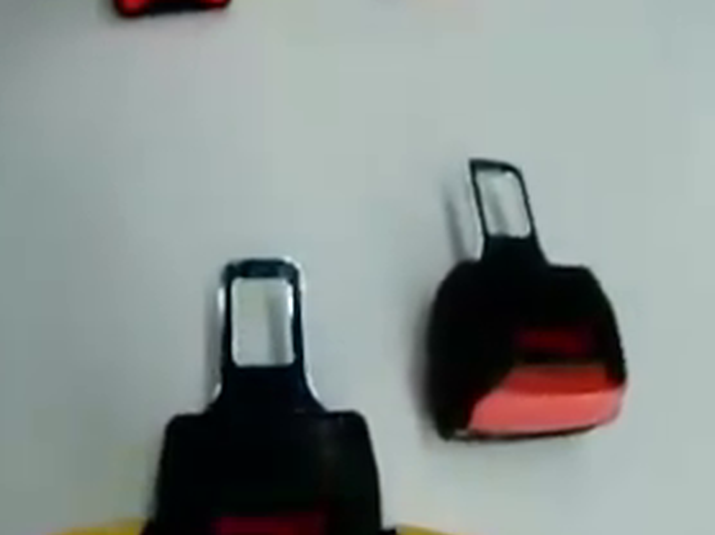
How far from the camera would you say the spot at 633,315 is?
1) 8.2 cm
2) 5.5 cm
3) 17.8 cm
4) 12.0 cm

3

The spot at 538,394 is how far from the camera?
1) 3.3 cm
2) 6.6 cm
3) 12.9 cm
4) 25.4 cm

3

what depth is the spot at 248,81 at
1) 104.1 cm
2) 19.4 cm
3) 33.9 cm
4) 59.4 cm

2

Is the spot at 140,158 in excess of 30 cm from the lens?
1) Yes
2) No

2

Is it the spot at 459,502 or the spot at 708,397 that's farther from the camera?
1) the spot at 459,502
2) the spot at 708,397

2

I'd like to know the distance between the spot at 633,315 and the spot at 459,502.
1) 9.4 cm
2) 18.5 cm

1

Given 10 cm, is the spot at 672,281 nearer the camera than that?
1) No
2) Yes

1

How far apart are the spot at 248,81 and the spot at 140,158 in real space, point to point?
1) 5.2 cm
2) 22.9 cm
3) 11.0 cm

1

